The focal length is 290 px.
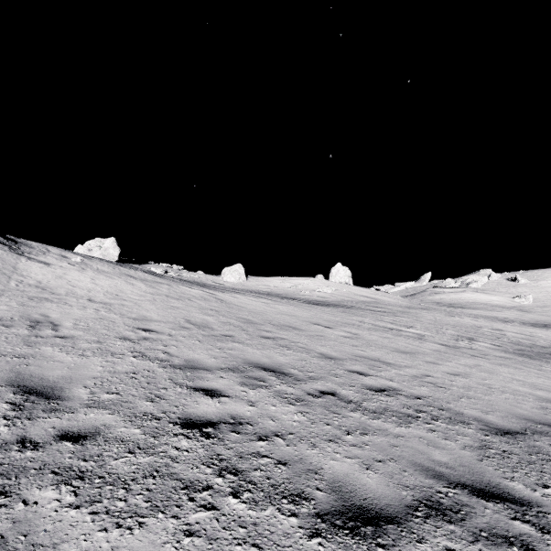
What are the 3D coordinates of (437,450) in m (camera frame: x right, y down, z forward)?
(2.31, 2.50, 4.12)

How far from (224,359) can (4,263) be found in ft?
38.9

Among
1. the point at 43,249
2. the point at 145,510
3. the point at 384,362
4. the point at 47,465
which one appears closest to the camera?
the point at 145,510

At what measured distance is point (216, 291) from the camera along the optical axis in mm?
19978

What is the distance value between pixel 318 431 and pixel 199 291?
1418 cm

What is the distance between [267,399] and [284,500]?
228cm

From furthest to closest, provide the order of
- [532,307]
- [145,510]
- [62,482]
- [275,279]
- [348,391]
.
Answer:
[532,307] > [275,279] > [348,391] > [62,482] > [145,510]

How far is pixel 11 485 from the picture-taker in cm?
254

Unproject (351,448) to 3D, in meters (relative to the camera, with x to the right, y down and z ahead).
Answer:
(1.00, 2.30, 3.86)

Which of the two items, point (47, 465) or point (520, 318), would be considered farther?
point (520, 318)

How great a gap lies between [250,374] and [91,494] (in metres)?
3.71

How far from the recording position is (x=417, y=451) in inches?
158

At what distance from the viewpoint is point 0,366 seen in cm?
470

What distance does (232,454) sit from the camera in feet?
11.1

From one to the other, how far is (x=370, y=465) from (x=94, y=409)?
141 inches

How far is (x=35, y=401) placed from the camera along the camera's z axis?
3873mm

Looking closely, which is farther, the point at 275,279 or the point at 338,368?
the point at 275,279

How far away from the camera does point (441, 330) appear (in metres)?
18.3

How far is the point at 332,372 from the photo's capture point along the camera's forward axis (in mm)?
7107

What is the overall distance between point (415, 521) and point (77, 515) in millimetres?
2925

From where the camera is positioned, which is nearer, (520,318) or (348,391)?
(348,391)

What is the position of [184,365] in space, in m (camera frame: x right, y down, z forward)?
(-1.86, 1.86, 6.04)

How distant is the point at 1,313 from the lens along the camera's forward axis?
7.50 m
